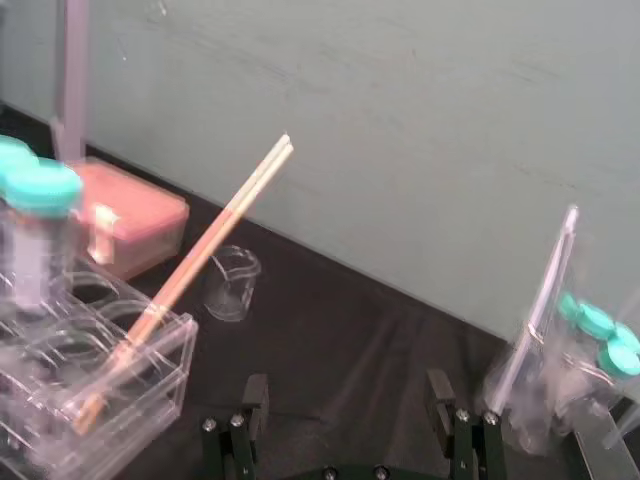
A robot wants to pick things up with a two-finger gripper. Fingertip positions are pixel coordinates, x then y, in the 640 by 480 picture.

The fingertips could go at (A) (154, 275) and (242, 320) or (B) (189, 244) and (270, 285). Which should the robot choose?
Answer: B

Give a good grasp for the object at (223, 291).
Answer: [[196, 237], [282, 271]]

